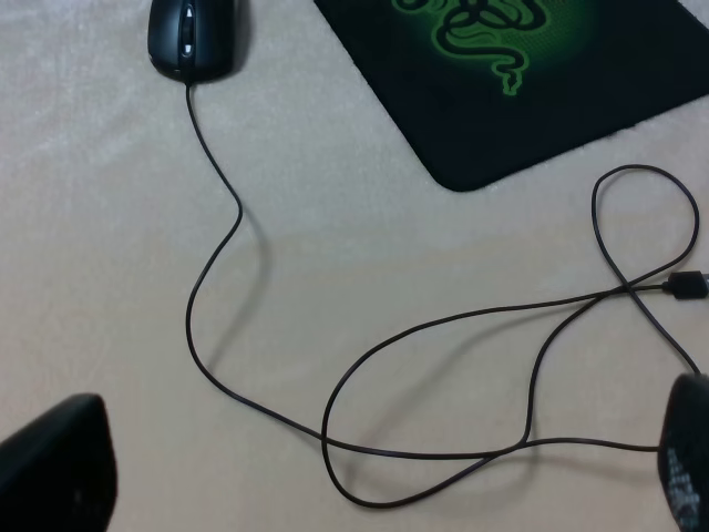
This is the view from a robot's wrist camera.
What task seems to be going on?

The gripper seems to be handling or tidying the mouse's loose cable.

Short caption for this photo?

Wired mouse and mouse pad on pale fabric

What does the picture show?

A black wired mouse with its cable looped across a pale cloth-like surface, beside a black mouse pad with a green snake design, with dark gripper fingers at the lower edges.

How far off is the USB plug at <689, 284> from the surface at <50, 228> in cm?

36.9

